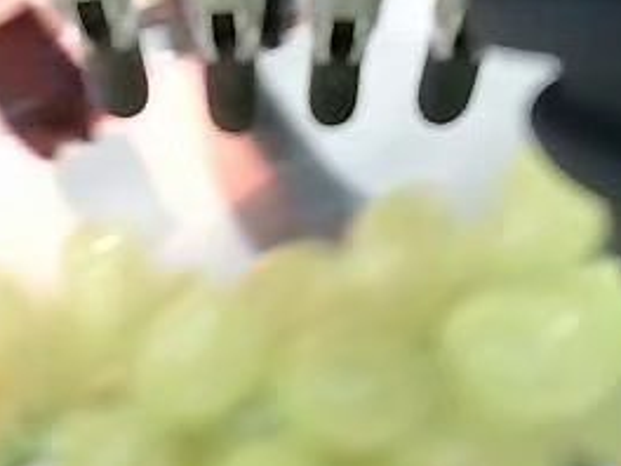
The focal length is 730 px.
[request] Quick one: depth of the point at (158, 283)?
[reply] Close to 5.1 in.
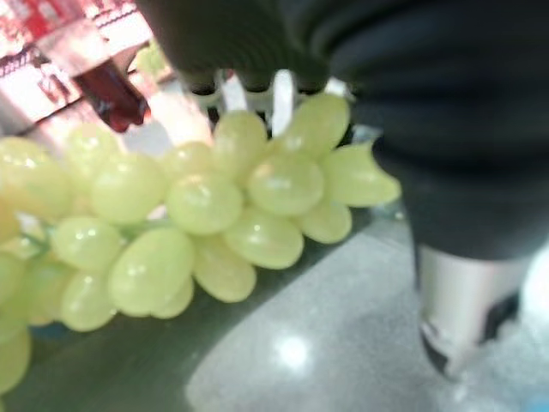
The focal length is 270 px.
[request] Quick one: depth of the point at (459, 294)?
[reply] Close to 2.4 in.
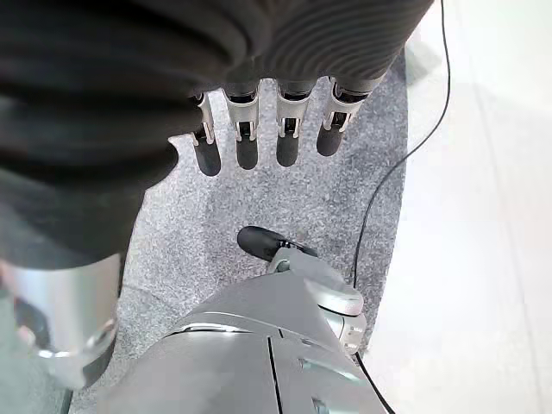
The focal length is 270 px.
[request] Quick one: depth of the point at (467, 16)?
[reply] Close to 28.9 in.
